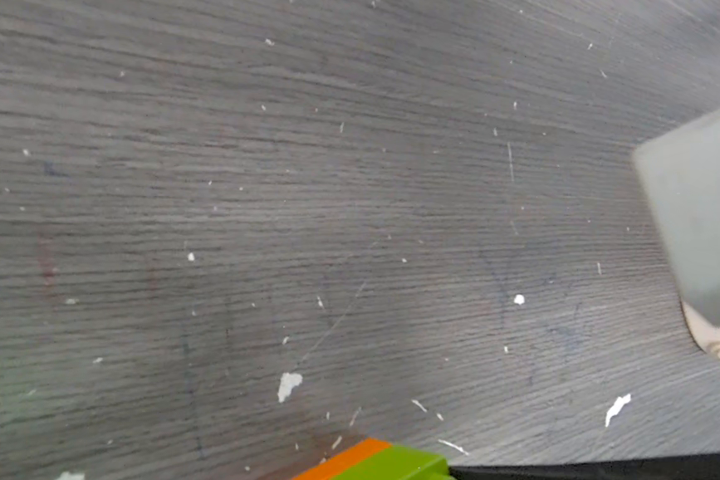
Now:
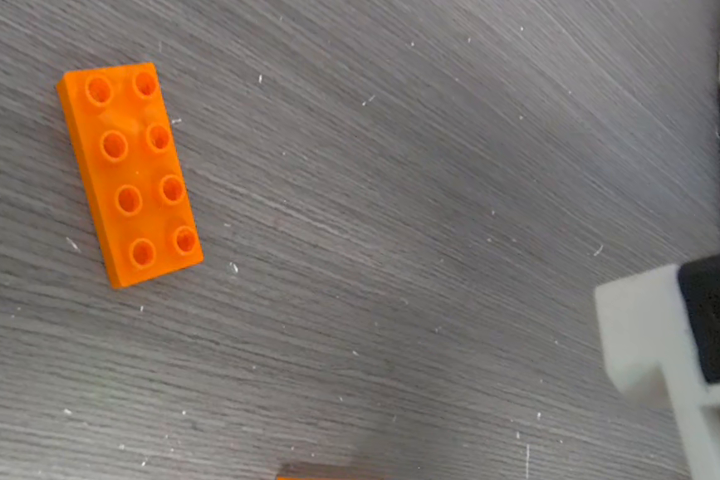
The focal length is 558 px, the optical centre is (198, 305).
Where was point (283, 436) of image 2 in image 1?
[192, 167]
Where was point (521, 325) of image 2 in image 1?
out of view
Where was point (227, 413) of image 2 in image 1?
[97, 145]
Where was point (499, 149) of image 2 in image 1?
out of view
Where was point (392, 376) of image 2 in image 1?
[326, 69]
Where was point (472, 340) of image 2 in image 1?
[420, 13]
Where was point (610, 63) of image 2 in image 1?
out of view
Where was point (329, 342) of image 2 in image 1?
[227, 27]
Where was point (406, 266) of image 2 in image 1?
out of view
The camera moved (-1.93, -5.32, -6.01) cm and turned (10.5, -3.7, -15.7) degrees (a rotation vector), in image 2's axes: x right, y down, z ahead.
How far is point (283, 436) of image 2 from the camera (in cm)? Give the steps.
Match in image 1: (192, 167)
Lens distortion: small, but non-square pixels can throw off triangulation
Depth ≈ 21.8 cm
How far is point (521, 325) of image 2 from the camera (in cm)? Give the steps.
Match in image 1: out of view, so can't triangulate
Depth ≈ 30.2 cm
